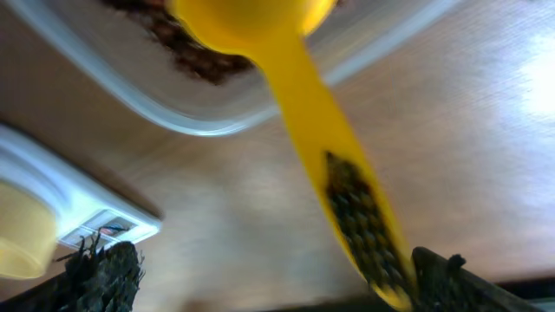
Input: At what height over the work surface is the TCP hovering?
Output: Approximately 11.9 cm
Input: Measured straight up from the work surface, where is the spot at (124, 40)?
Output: Approximately 5.7 cm
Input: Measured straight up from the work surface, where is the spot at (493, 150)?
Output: Approximately 0.0 cm
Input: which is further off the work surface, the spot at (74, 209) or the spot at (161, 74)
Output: The spot at (161, 74)
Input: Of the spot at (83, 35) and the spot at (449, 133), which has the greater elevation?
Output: The spot at (83, 35)
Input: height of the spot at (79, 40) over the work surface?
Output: Approximately 7.1 cm
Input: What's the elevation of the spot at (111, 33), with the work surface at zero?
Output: Approximately 5.9 cm
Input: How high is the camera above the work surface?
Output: Approximately 16.5 cm
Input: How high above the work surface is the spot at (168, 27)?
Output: Approximately 4.7 cm
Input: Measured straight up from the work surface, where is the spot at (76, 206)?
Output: Approximately 2.2 cm
